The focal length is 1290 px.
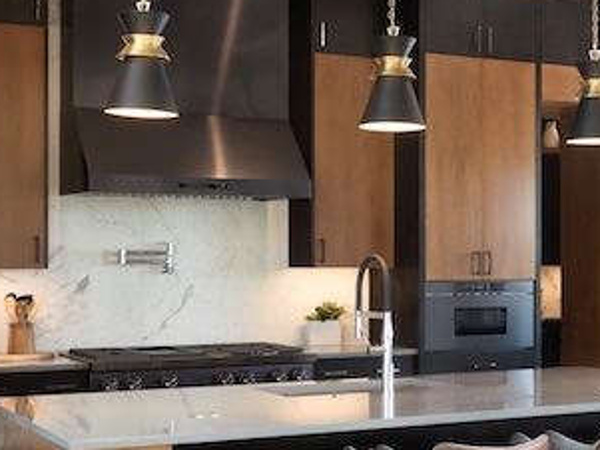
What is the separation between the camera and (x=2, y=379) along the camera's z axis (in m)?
5.82

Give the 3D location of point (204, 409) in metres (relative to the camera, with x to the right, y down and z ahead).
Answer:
(-0.29, 0.56, 4.04)

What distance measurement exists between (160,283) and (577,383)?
2.60m

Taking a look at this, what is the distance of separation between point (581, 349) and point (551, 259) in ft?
1.96

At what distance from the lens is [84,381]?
5909mm

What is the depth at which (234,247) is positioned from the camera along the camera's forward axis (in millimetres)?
6785

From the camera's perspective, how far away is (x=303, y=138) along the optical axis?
6.57 metres

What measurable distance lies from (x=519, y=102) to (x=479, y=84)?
0.91 feet

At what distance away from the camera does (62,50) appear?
6316 millimetres

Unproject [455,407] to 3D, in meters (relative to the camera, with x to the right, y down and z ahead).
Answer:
(0.49, 0.57, 4.04)

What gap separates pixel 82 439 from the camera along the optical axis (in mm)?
3499

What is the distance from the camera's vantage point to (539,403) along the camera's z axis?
164 inches

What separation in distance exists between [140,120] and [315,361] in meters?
1.43

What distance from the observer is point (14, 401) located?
4.36m

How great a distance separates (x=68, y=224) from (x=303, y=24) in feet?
5.01

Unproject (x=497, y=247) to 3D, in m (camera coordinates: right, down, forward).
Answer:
(1.04, 0.12, 6.75)

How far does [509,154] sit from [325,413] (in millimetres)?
3198

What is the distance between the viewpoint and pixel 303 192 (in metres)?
6.43
